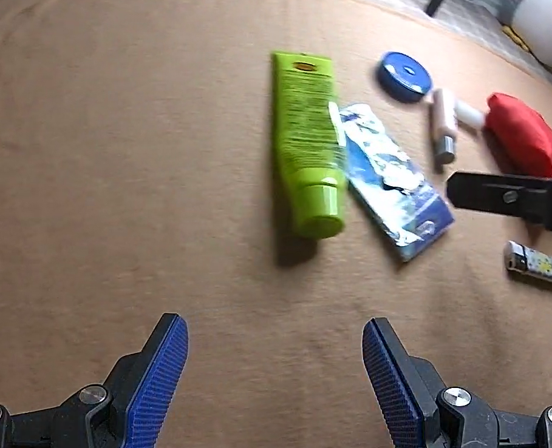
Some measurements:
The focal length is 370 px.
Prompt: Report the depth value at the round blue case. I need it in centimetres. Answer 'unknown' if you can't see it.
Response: 28.1

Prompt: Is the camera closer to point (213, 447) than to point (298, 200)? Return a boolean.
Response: true

